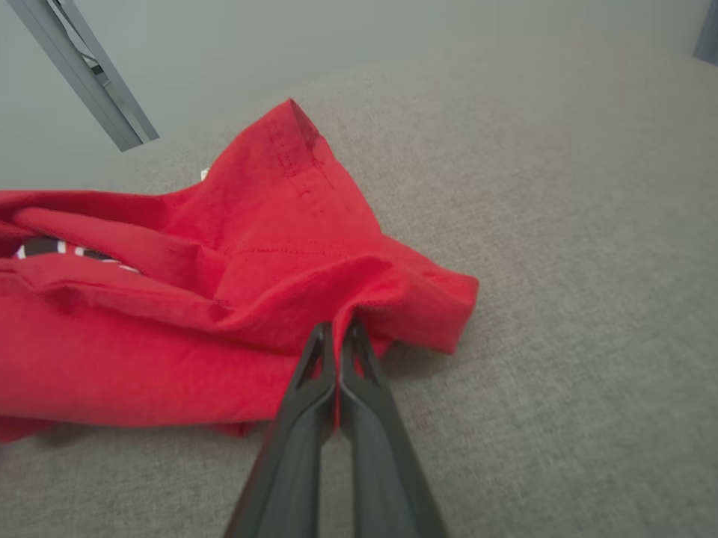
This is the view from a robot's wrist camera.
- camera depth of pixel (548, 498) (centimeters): 10.1
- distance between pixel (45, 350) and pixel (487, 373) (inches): 5.4
